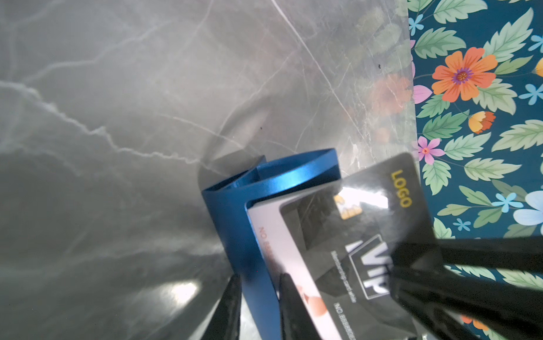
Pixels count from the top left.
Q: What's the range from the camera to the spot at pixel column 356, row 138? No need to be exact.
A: 203 millimeters
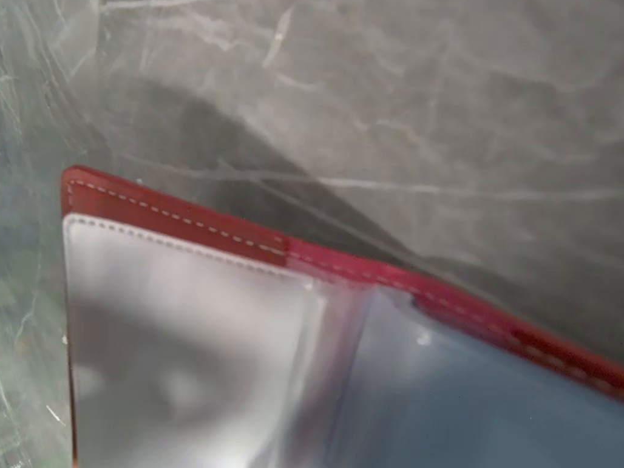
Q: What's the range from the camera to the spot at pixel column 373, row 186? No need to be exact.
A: 81 millimeters
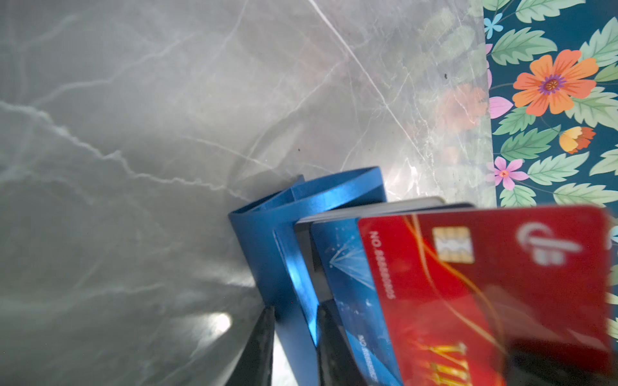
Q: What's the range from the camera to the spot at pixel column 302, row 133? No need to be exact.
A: 114 millimeters
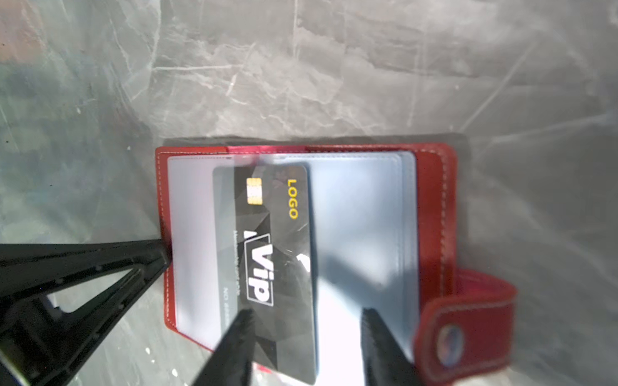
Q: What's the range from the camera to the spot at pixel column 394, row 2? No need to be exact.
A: 97 millimeters
